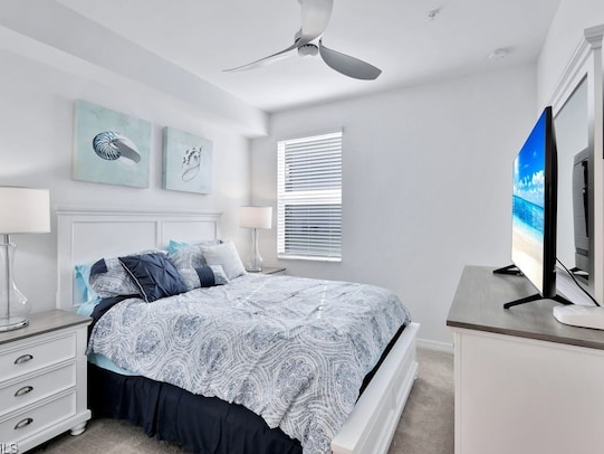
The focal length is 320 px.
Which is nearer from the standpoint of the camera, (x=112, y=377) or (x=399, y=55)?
(x=112, y=377)

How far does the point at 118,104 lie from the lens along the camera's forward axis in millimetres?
2789

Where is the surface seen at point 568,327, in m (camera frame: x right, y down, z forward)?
(0.82, 0.31, 1.02)

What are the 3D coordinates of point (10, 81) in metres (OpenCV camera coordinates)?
(-1.94, -0.97, 2.12)

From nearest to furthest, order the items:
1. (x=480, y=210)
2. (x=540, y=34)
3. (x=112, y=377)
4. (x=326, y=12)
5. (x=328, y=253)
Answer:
(x=326, y=12)
(x=112, y=377)
(x=540, y=34)
(x=480, y=210)
(x=328, y=253)

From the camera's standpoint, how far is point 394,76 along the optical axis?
10.4ft

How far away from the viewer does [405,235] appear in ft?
11.4

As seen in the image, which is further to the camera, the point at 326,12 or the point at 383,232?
the point at 383,232

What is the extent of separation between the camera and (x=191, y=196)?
11.6 feet

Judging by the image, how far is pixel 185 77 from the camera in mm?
3049

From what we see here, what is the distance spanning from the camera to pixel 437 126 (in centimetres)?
332

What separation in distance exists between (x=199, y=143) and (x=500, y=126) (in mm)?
3037

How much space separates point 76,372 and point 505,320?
233 cm

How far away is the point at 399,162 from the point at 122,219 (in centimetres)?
278

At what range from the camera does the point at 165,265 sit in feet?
8.36

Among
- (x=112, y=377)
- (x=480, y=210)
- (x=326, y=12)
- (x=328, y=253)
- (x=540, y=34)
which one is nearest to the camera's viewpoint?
(x=326, y=12)

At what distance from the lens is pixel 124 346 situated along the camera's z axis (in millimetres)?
2012

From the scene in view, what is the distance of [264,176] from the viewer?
4396 millimetres

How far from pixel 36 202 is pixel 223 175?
2.25 m

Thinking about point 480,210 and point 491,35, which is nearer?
point 491,35

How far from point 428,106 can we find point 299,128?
5.04ft

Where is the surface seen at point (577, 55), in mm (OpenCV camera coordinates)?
(970, -604, 1149)

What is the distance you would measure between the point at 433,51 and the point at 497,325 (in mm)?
2498
